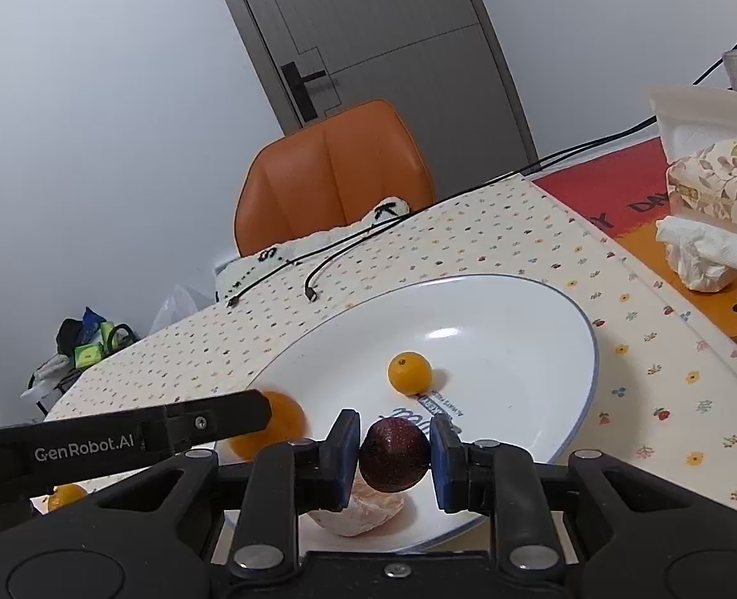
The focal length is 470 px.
1. Tell me whether point (500, 220) is closer to the camera than point (263, 244).
Yes
2. What's the depth of point (191, 206) in this frame? A rough figure will do.
177 centimetres
3. What's the distance between point (688, 128) and point (191, 206)? A rough figure will do.
180 centimetres
